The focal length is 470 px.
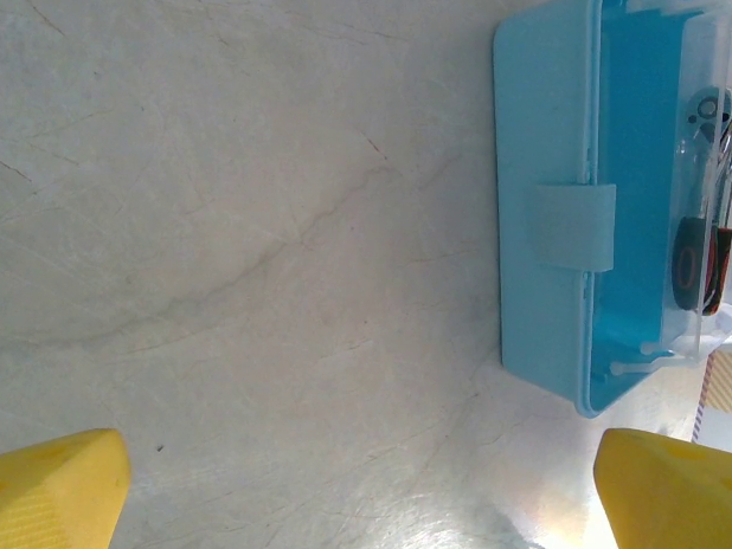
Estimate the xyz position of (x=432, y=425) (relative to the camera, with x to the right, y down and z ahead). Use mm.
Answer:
(47, 105, 323)

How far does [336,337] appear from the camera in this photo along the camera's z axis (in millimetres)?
263

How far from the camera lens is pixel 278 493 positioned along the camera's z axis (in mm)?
257

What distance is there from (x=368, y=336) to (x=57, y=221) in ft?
0.548

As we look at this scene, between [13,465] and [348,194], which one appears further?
[348,194]

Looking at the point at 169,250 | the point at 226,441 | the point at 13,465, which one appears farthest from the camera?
the point at 226,441

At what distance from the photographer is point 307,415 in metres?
0.260

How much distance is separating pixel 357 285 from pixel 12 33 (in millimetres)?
183

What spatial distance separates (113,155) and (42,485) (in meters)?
0.150

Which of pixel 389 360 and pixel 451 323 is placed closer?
pixel 389 360

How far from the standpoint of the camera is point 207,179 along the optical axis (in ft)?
0.680

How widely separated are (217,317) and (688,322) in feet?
1.032

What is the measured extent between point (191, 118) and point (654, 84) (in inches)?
12.00

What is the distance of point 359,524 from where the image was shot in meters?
0.297

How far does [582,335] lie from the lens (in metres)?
0.282

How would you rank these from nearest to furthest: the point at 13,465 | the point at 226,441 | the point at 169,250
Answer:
1. the point at 13,465
2. the point at 169,250
3. the point at 226,441

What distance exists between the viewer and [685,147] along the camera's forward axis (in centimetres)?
30.5

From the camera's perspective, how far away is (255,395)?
0.239m

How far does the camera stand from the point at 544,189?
27.6 centimetres

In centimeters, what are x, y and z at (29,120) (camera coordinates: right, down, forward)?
(-12.3, -5.6, 16.6)

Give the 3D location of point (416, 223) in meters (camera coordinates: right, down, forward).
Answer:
(0.030, -0.031, 0.284)

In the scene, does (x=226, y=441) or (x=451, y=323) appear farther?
(x=451, y=323)

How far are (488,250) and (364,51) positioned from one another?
0.156 m
